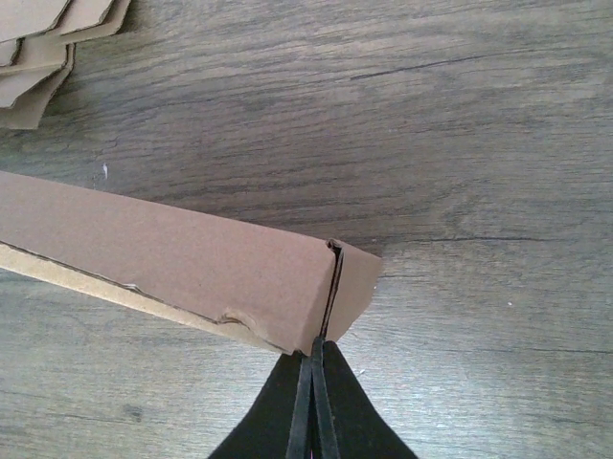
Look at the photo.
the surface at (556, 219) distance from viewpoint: 197 mm
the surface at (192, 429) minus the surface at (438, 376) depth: 37 mm
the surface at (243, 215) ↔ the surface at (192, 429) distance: 145 mm
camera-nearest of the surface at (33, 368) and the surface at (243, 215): the surface at (243, 215)
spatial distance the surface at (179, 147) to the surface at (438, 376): 220 mm
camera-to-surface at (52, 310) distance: 280 mm
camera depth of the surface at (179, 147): 260 mm
